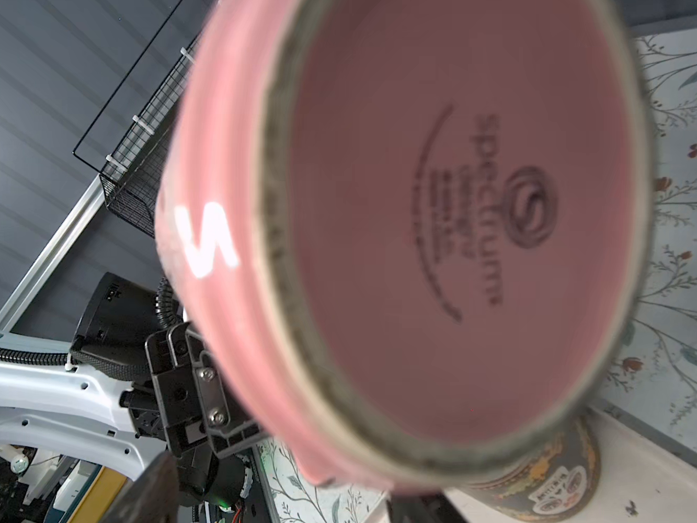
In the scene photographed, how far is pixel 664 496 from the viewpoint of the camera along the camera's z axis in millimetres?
270

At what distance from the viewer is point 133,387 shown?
262mm

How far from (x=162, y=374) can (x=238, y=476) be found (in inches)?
14.92

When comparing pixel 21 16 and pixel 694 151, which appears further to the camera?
pixel 21 16

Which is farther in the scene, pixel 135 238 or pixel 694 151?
pixel 135 238

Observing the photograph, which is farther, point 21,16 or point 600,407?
point 21,16

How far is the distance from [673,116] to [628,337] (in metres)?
0.23

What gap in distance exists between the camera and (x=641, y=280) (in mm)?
76

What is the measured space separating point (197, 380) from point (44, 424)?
0.30 m

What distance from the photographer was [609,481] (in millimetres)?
288

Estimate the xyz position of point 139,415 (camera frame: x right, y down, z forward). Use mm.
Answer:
(-175, 121, 266)

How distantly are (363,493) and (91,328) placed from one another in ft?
1.05

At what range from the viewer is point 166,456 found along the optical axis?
3.27 inches

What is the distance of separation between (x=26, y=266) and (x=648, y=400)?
80.5 cm

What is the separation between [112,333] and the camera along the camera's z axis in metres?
0.22

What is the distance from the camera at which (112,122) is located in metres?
0.51

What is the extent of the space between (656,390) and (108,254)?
0.71m

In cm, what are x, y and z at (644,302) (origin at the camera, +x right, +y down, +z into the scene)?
(23.7, 3.2, 34.1)

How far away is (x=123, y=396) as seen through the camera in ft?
0.86

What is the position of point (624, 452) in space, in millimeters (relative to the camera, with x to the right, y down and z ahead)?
(193, 129, 292)

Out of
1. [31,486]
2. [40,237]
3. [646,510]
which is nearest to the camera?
[646,510]

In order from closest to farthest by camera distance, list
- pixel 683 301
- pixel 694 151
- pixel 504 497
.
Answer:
1. pixel 504 497
2. pixel 683 301
3. pixel 694 151

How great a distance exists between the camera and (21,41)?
428 millimetres
